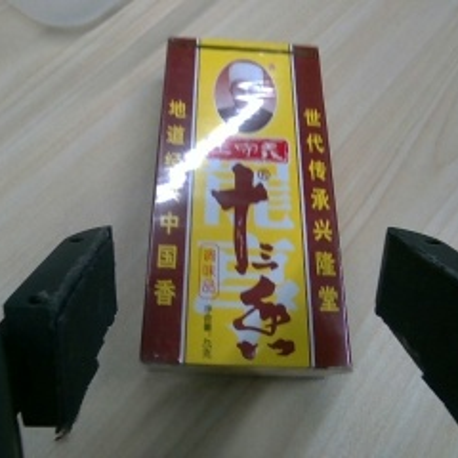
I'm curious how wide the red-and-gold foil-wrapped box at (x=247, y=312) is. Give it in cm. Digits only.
5.6
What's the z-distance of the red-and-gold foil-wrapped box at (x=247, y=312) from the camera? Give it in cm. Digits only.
11.7
